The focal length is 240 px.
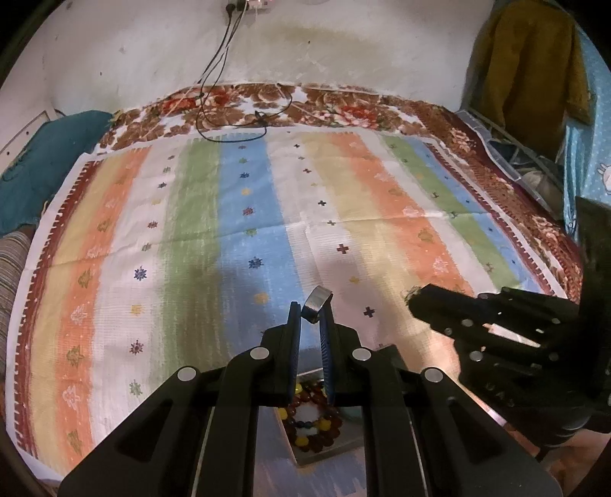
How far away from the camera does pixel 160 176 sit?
44.3 centimetres

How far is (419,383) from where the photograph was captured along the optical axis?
0.060 meters

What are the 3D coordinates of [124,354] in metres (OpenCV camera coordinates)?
(-0.245, 0.134, 0.216)

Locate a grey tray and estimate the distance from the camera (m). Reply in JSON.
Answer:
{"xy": [336, 448], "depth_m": 0.195}

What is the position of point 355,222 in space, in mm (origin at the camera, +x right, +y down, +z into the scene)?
(85, -55, 426)

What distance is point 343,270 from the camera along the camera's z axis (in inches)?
14.11

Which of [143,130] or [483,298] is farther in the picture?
[143,130]

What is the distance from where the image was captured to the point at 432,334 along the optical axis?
0.991 feet

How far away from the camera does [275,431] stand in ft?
0.667

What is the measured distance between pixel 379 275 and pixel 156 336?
34.0 centimetres

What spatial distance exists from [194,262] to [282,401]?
1.045 feet

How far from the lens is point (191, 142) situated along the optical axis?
54.7 centimetres

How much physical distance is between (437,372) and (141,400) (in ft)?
1.016

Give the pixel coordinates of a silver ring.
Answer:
[317, 305]

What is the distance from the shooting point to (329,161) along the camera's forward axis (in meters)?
0.553

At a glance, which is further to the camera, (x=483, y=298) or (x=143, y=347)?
(x=143, y=347)

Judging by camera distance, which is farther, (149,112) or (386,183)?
(149,112)

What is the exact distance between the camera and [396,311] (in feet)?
1.056

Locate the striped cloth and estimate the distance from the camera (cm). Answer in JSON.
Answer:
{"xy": [237, 214], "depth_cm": 40.3}

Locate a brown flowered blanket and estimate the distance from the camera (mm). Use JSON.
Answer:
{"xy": [325, 103], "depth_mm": 749}

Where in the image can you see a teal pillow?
(50, 164)

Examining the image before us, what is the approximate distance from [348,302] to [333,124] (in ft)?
2.103

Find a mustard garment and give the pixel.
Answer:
(531,69)
